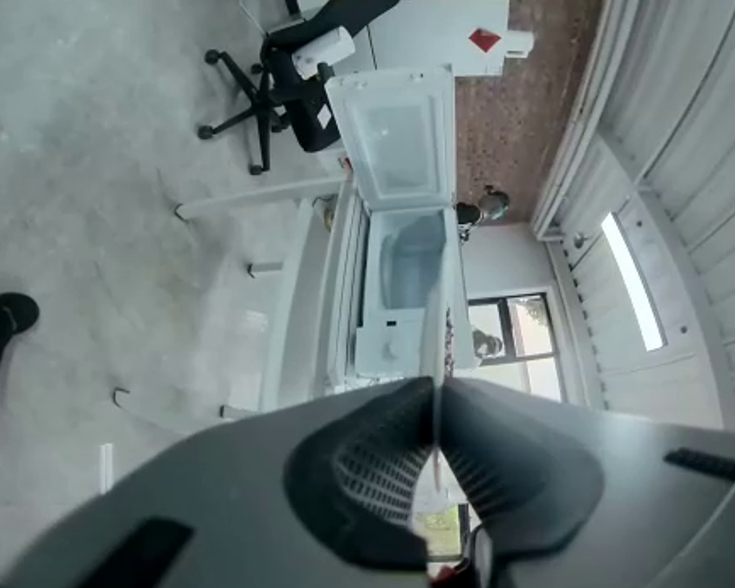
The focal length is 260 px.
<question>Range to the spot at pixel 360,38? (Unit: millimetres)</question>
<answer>Looks like 1004 millimetres.</answer>
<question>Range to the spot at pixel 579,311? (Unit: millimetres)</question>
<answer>Looks like 2374 millimetres.</answer>
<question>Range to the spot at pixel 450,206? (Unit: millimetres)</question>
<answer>Looks like 581 millimetres.</answer>
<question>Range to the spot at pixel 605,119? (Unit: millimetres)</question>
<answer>Looks like 1362 millimetres.</answer>
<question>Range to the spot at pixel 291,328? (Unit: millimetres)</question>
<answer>Looks like 658 millimetres.</answer>
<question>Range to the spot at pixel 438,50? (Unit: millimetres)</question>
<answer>Looks like 1004 millimetres.</answer>
